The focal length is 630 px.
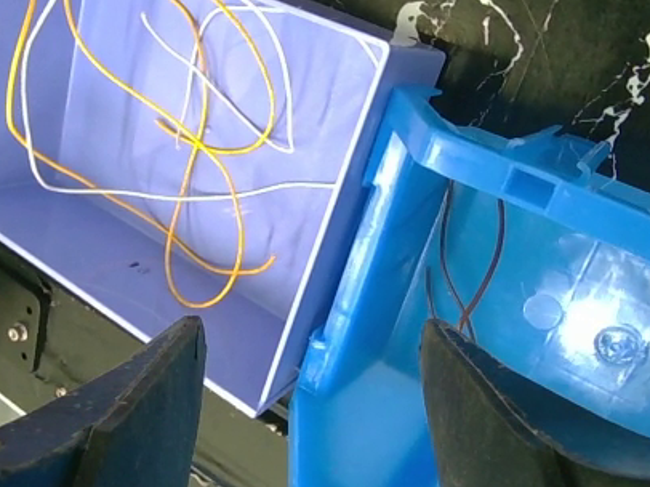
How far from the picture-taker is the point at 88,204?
39.2 centimetres

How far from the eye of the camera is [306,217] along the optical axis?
0.32 m

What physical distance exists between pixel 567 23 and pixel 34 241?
0.28 m

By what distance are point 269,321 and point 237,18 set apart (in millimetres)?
158

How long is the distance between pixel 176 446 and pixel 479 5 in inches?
8.79

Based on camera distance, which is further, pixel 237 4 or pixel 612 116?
pixel 237 4

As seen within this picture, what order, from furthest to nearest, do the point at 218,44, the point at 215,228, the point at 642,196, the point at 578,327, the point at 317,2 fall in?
the point at 215,228, the point at 218,44, the point at 317,2, the point at 578,327, the point at 642,196

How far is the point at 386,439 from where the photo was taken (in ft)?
0.88

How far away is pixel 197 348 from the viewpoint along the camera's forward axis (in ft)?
0.45

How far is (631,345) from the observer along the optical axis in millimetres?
263

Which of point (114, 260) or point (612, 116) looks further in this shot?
point (114, 260)

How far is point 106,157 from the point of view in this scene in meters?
0.38

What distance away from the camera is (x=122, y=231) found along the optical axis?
1.231 feet

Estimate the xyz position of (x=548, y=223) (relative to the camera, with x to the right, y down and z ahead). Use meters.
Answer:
(0.095, -0.008, 0.269)

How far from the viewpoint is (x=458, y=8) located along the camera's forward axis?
0.27 meters

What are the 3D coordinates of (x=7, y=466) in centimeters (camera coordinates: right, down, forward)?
(-3.3, 2.3, 6.3)

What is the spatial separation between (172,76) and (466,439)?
0.955ft

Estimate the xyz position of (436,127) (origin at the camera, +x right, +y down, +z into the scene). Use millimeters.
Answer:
(31, -32, 175)

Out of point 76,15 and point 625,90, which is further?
point 76,15

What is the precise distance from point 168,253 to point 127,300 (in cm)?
5.1

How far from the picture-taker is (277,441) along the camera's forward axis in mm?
369

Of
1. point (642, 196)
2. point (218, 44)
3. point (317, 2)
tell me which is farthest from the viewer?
point (218, 44)

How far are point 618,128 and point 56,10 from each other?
299 millimetres
